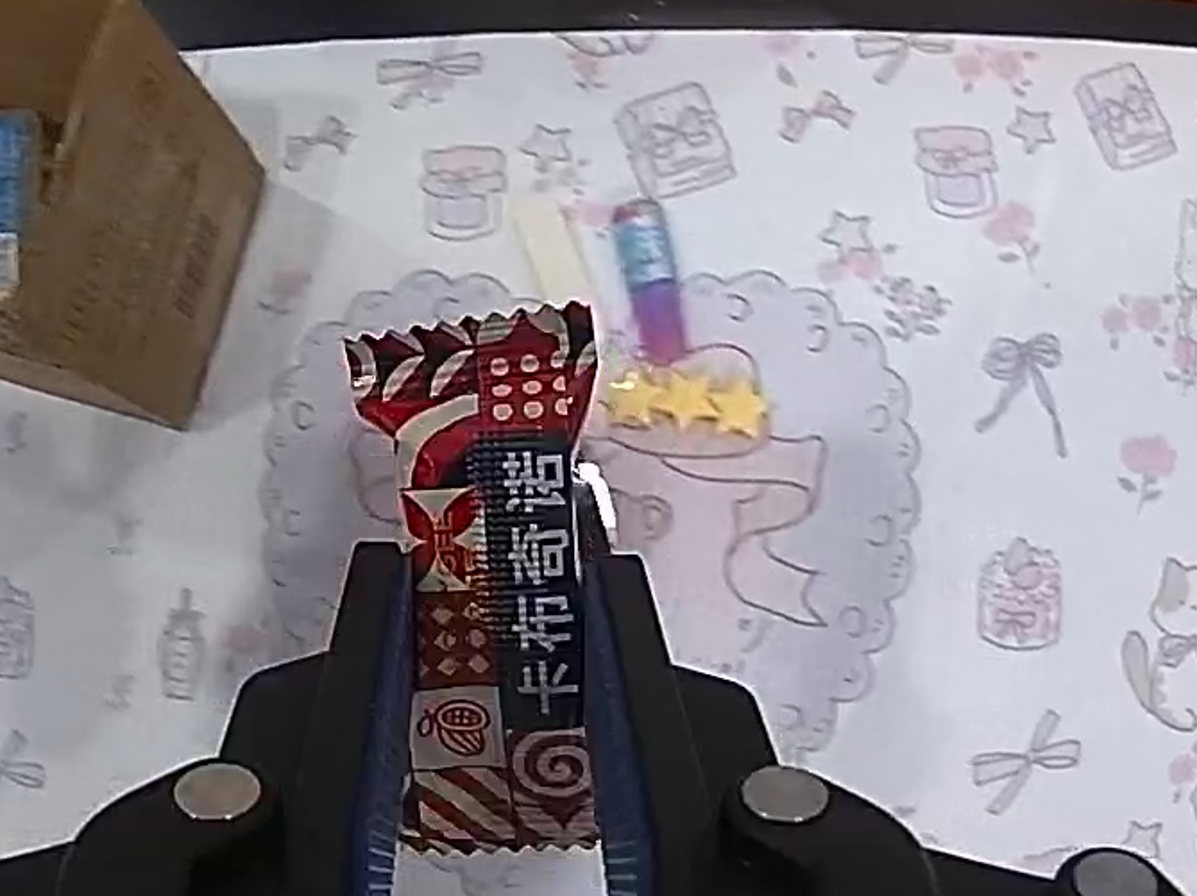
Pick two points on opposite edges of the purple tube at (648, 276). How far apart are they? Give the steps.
Actual span ≈ 5.7 cm
Opposite edges: (633, 202), (667, 363)
Span in the image = √((667 − 633)² + (363 − 202)²) = 165 px
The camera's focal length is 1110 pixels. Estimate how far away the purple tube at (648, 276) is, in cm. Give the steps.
Distance from the camera = focal length × actual span / span in the image = 1110 × 5.7 / 165 = 38.3 cm
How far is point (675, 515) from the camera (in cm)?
36.6
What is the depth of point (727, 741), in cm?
8.7
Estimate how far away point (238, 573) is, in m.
0.380
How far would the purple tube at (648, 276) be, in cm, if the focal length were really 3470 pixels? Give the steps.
Distance from the camera = focal length × actual span / span in the image = 3470 × 5.7 / 165 = 119.9 cm
